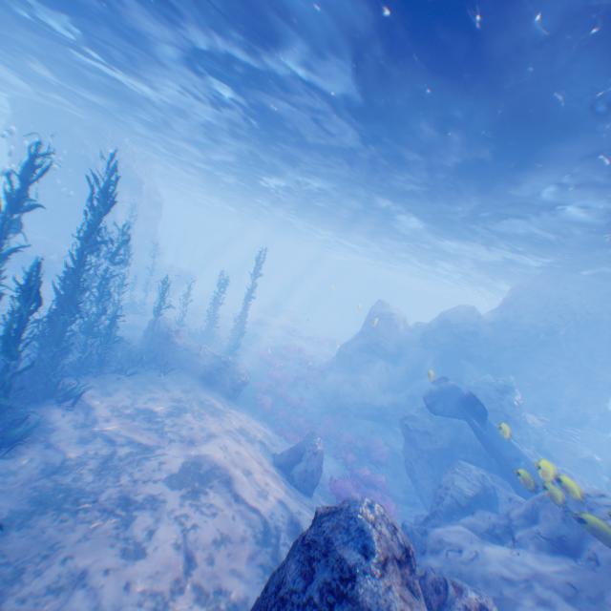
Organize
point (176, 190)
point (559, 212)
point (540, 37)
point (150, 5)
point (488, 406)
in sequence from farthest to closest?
point (176, 190) > point (488, 406) > point (559, 212) > point (150, 5) > point (540, 37)

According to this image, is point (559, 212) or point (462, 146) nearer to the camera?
point (462, 146)

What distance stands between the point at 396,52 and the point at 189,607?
12.4 m

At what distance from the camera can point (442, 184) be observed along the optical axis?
46.4 ft

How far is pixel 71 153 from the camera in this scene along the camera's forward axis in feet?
82.8

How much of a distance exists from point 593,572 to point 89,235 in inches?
577

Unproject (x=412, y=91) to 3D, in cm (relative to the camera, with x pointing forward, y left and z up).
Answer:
(891, -313, 625)

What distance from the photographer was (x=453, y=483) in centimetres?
1095

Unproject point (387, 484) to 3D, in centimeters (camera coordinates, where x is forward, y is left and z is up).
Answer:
(1600, -428, -938)

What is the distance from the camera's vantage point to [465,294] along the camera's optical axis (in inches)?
1970

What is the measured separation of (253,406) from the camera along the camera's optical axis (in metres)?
18.8

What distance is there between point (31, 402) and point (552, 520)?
15163mm

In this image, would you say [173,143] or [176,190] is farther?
[176,190]

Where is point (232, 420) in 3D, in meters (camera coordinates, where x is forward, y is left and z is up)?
(13.41, 3.20, -5.05)

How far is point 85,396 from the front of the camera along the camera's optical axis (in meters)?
10.9

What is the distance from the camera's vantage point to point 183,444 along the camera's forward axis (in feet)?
29.2

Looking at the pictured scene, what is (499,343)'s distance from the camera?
819 inches

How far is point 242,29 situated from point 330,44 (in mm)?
2740

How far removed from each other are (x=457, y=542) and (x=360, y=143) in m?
14.1

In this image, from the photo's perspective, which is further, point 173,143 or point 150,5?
point 173,143

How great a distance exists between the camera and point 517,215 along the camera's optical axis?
1457 cm

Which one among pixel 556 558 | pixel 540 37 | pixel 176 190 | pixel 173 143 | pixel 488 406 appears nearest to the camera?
pixel 540 37

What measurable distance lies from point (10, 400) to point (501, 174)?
1798 cm
